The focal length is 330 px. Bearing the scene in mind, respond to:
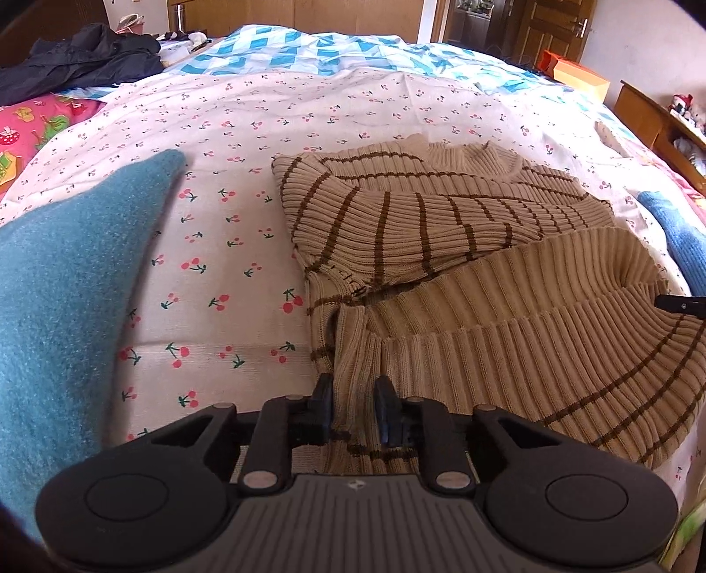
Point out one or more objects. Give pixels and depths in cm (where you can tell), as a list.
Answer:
- bed (247, 146): 31.5 cm
- sweater (463, 247): 19.6 cm
- teal cloth (66, 273)

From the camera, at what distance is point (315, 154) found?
0.281 meters

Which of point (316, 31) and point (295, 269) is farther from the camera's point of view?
point (316, 31)

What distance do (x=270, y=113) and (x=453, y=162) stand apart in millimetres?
253

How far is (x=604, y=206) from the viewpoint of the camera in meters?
0.293

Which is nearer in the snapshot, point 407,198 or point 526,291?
point 526,291

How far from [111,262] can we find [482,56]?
133.1cm

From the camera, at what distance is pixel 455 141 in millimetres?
354

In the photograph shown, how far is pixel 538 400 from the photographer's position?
6.41 inches

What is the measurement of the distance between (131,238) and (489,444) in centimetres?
22.3

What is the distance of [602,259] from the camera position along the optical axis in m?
0.216

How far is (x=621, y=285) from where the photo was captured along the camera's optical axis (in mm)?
220

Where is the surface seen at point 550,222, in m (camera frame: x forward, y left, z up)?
(0.247, -0.171, 0.073)

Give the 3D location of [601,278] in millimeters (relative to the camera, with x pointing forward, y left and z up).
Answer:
(216, -203, 22)

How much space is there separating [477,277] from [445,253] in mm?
27

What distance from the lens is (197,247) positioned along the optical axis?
8.63 inches

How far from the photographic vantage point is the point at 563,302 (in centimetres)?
20.4

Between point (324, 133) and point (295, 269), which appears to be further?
point (324, 133)
